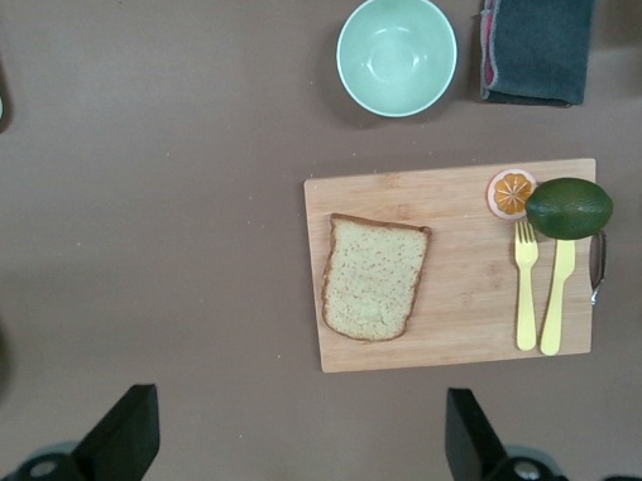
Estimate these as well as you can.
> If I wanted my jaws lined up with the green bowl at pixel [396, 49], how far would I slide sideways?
right 8 centimeters
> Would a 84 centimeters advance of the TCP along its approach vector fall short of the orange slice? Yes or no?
no
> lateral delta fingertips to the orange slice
right 21 centimeters
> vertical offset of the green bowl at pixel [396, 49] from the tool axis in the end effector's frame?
up 20 centimeters
